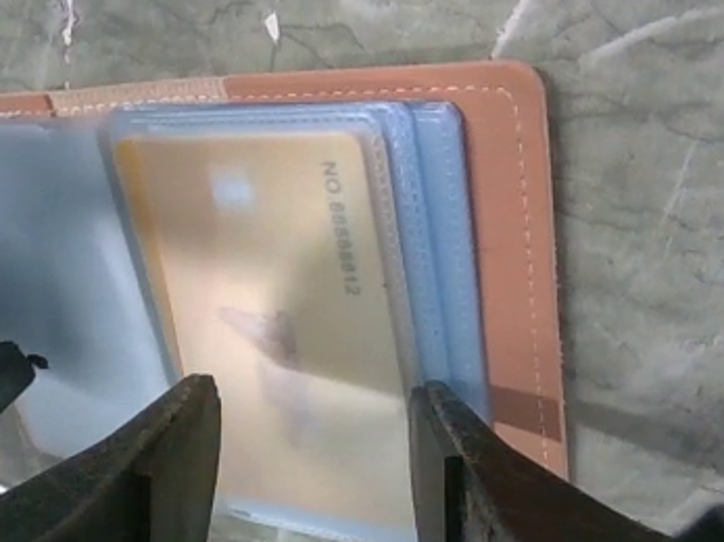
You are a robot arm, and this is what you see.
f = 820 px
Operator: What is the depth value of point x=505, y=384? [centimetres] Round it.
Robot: 15 cm.
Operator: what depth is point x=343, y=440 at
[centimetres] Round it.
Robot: 17 cm.
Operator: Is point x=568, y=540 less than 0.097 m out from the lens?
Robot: Yes.
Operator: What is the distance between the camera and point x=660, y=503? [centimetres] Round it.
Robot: 15 cm.
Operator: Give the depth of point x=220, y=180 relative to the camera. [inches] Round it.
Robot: 6 in.
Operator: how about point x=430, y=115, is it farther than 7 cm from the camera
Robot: Yes.
